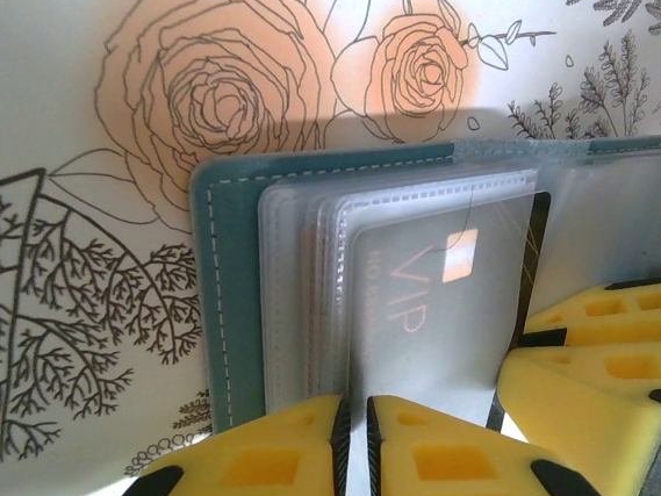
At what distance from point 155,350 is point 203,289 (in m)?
0.014

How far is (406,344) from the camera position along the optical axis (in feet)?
0.307

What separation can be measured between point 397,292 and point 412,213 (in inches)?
0.62

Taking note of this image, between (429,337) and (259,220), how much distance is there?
44mm

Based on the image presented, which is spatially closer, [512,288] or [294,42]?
[294,42]

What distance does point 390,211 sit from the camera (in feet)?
0.262

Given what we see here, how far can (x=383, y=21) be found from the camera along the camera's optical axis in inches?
3.34

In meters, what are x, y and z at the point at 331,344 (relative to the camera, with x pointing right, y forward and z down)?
(0.000, 0.084, 0.018)

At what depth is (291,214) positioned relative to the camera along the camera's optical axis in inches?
3.05

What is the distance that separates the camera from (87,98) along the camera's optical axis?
0.065 metres

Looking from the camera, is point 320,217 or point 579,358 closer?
point 320,217

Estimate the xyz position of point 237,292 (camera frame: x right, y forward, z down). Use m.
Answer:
(-0.017, 0.083, 0.008)

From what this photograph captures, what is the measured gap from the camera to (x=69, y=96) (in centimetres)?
6.3

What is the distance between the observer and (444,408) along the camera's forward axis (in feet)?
0.355

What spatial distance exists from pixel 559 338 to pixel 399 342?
0.167ft

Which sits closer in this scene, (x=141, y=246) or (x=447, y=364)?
(x=141, y=246)

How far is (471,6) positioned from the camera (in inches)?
3.72

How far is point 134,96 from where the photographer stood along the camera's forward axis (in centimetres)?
6.7

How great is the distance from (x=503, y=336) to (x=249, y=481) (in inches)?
2.81

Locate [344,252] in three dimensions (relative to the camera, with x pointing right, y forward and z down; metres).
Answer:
(0.002, 0.078, 0.001)
